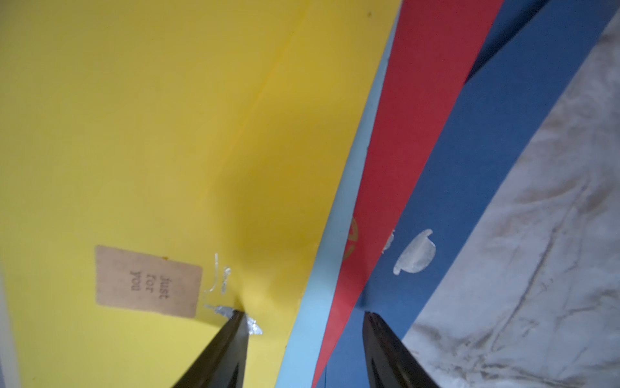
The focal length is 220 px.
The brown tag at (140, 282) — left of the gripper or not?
yes
